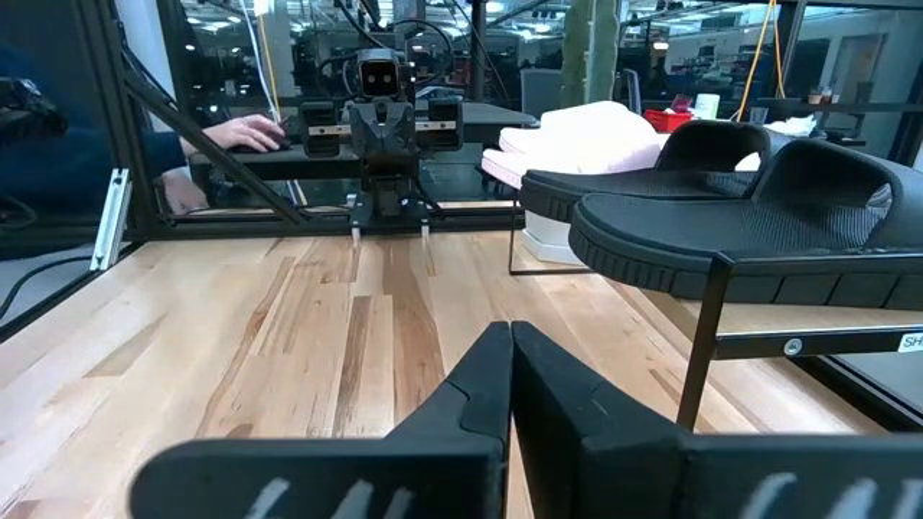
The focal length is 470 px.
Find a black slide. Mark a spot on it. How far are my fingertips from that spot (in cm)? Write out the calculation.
Where the fingertips would meet: at (516, 340), depth ≈ 10.9 cm
Black slide: at (690, 175), depth ≈ 33.3 cm
Ahead = object depth − fingertip depth = 33.3 − 10.9 = 22.4 cm
Right of the fingertips ≈ 14.6 cm
Down from the fingertips ≈ -8.0 cm
Distance = √(ahead² + right² + down²) = √(22.4² + 14.6² + (-8.0)²) = 27.9 cm
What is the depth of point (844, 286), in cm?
20.3
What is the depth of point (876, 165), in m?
0.203
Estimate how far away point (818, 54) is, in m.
4.101
